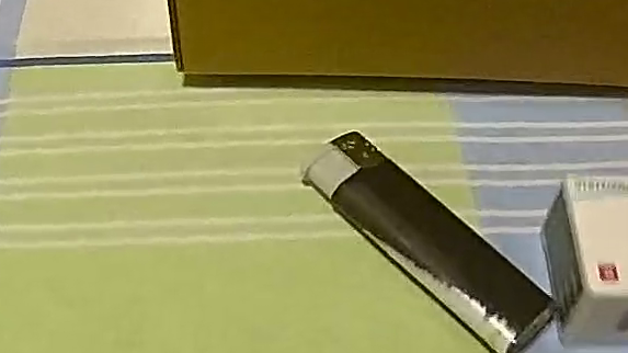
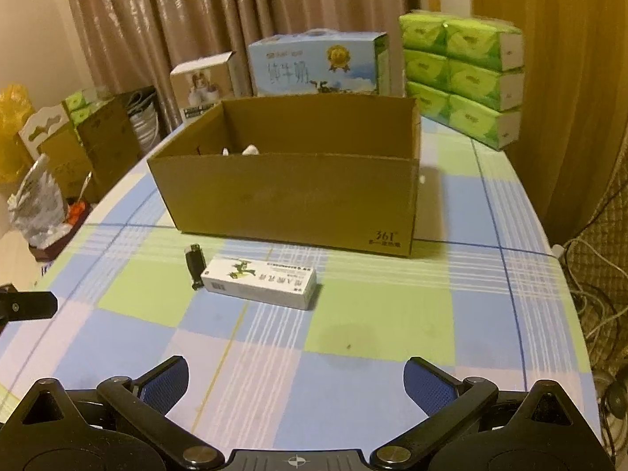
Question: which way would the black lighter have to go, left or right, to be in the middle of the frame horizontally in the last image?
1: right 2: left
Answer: 1

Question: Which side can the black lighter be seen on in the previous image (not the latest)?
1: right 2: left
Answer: 1

